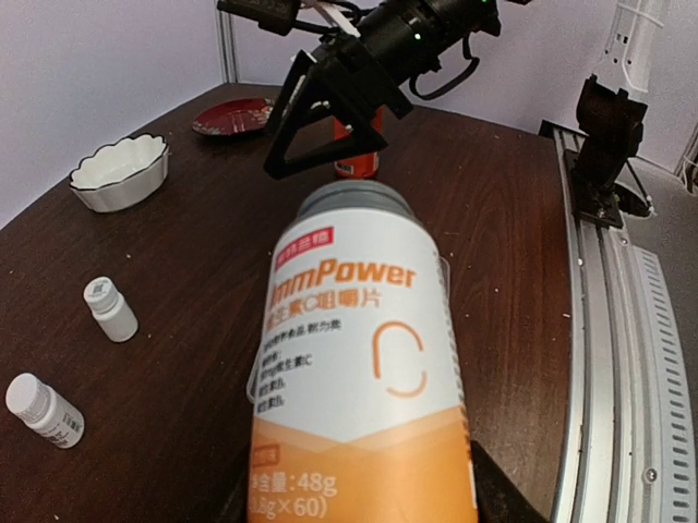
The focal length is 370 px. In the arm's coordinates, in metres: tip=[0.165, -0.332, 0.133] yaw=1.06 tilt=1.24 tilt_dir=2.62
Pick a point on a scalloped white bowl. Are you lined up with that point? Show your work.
Scalloped white bowl: at (117, 191)
Spot straight below the gripper: (362, 463)
Offset right in the picture ≈ -0.277 m
Offset up in the picture ≈ 0.284 m
Picture right, in the arm's axes = (cos(yaw), sin(yaw)) = (cos(1.06), sin(1.06)) = (0.489, 0.872)
Picture up, in the arm's axes = (-sin(yaw), cos(yaw)) = (-0.872, 0.489)
Move = offset right × picture right + offset up × picture up = -0.277 × (0.489, 0.872) + 0.284 × (-0.872, 0.489) = (-0.383, -0.103) m
New position = tip + move = (0.165, -0.332) + (-0.383, -0.103) = (-0.218, -0.435) m
Length of the move = √((-0.383)² + (-0.103)²) = 0.397 m
Lined up (within 0.02 m)? 0.397 ≥ 0.02, so no
